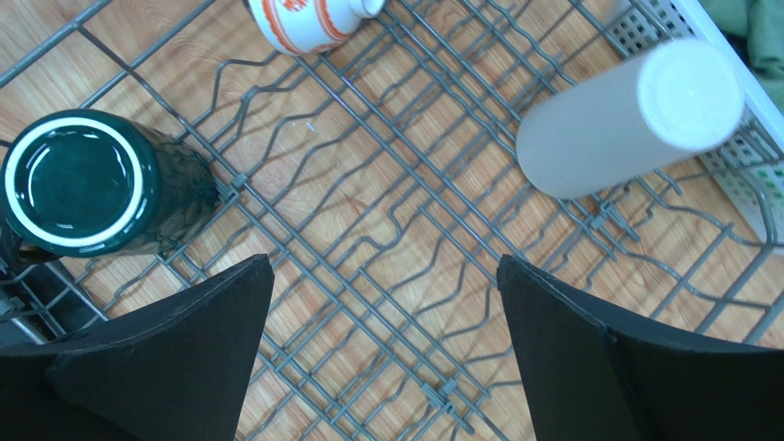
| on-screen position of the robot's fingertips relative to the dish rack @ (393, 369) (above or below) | Above. |
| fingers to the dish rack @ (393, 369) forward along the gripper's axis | 0.027 meters. |
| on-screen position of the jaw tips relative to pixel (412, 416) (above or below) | Above. |
